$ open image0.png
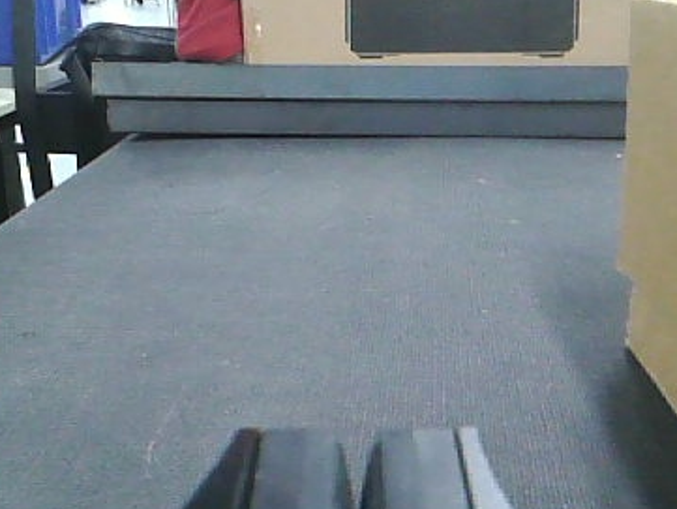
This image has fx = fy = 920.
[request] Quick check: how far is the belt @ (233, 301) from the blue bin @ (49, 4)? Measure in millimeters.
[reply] 1021 millimetres
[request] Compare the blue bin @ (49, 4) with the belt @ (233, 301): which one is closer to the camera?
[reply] The belt
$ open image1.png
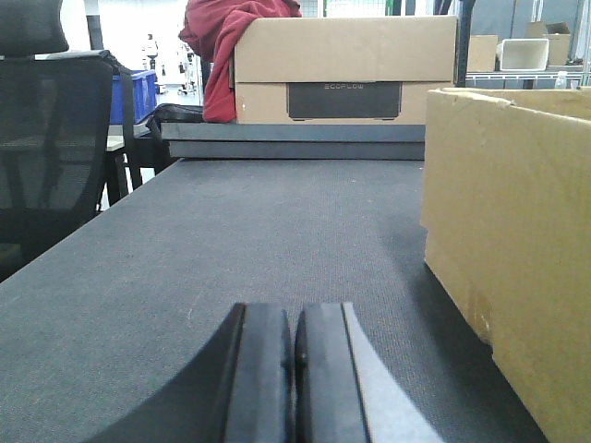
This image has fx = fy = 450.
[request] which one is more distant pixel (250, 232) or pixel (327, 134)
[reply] Pixel (327, 134)
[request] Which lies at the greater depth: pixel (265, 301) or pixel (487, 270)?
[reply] Pixel (265, 301)
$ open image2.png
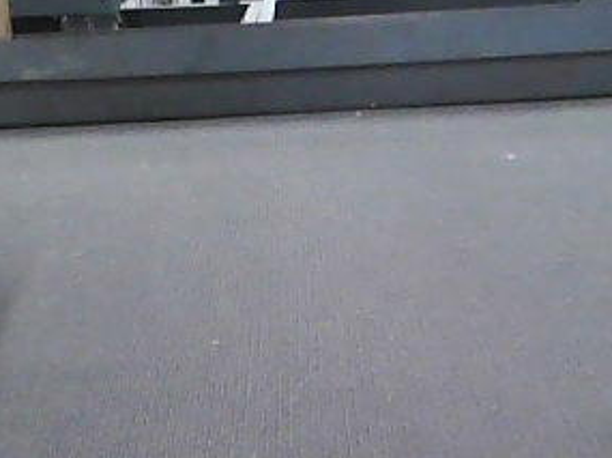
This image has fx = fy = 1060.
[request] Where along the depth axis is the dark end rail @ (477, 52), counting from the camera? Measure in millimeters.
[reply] 949 millimetres
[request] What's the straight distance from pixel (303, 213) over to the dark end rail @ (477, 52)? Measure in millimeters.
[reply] 318 millimetres
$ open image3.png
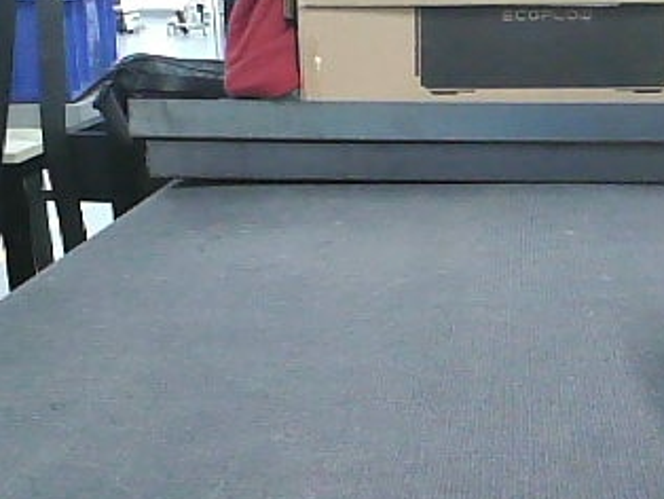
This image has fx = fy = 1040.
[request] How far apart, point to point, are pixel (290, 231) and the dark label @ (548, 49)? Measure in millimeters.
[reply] 294 millimetres
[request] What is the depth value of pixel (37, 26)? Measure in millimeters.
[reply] 1368 millimetres
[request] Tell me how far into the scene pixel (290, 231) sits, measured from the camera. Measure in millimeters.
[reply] 844 millimetres
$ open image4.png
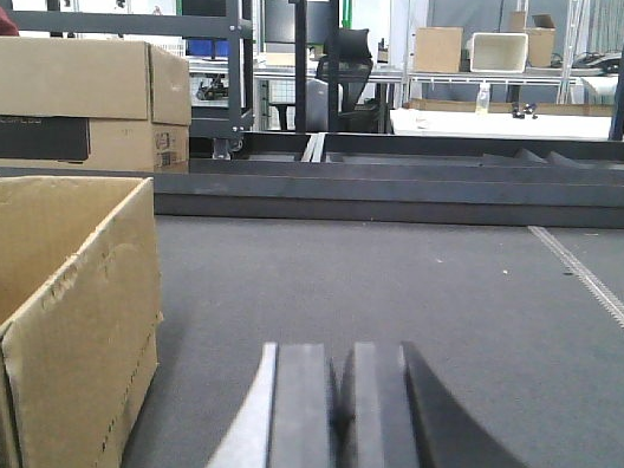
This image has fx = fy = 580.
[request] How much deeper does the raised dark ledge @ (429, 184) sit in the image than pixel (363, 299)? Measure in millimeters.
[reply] 251 millimetres
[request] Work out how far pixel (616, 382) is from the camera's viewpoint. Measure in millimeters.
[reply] 584 millimetres
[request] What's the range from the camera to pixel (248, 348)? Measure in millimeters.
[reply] 644 millimetres
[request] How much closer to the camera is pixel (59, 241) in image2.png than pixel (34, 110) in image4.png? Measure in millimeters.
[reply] 327 millimetres
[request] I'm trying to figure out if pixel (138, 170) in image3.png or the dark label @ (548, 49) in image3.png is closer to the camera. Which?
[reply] The dark label @ (548, 49) in image3.png
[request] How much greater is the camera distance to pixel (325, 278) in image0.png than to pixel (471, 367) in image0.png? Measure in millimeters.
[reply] 121 millimetres
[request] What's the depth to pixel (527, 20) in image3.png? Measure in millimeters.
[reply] 928 millimetres
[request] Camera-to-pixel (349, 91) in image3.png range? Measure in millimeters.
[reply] 956 millimetres
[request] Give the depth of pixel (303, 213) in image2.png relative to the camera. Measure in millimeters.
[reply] 711 millimetres
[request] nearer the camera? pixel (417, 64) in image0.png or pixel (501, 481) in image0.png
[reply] Pixel (501, 481) in image0.png
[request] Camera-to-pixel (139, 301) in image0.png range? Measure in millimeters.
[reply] 583 millimetres
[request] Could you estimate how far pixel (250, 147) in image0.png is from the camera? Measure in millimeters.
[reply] 936 millimetres
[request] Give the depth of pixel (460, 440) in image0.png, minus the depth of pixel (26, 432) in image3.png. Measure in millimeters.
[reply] -421 millimetres
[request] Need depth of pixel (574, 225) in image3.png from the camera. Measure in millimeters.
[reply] 825 millimetres
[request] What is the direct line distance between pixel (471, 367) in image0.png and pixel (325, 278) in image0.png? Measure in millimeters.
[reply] 151 millimetres
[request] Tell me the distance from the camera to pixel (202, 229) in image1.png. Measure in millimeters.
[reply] 617 millimetres
